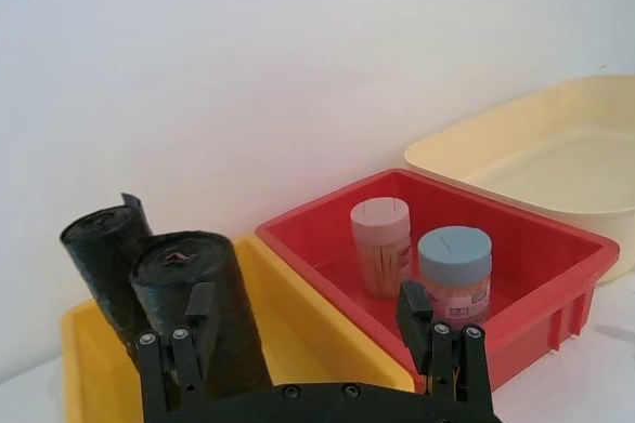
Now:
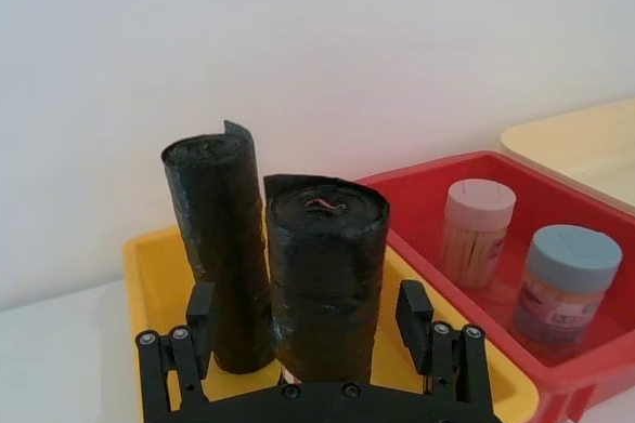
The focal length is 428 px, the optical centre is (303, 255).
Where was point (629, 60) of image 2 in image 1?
[508, 64]
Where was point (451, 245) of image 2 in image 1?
[361, 262]
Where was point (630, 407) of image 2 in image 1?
[534, 378]
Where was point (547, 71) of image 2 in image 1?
[437, 87]
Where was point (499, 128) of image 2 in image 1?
[402, 145]
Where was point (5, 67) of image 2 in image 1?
out of view
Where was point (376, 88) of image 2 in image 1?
[277, 132]
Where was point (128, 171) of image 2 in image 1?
[53, 251]
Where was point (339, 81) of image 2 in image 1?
[240, 133]
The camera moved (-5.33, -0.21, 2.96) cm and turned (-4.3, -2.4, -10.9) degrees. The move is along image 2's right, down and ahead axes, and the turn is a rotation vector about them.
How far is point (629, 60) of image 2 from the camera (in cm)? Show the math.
Match in image 1: (508, 64)
Lens distortion: small
With the camera's turn undone = (508, 64) rotated by (4.3, 2.4, 10.9) degrees = (576, 66)
Shift in x = 576 - 629 = -53 px
Pixels from centre = 576 - 303 = 273 px
Depth = (focal length · move right - pixels from centre · move ahead) / shift = (428 · (-5.33) - 273 · 2.96) / (-53) = (-2281.24 - 808.08) / (-53) = -3089.32 / (-53) = 58.3 cm
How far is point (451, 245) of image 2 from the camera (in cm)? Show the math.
Match in image 1: (361, 262)
Lens distortion: small
With the camera's turn undone = (361, 262) rotated by (4.3, 2.4, 10.9) degrees = (380, 243)
Shift in x = 380 - 451 = -71 px
Pixels from centre = 380 - 303 = 77 px
Depth = (focal length · move right - pixels from centre · move ahead) / shift = (428 · (-5.33) - 77 · 2.96) / (-71) = (-2281.24 - 227.92) / (-71) = -2509.16 / (-71) = 35.3 cm
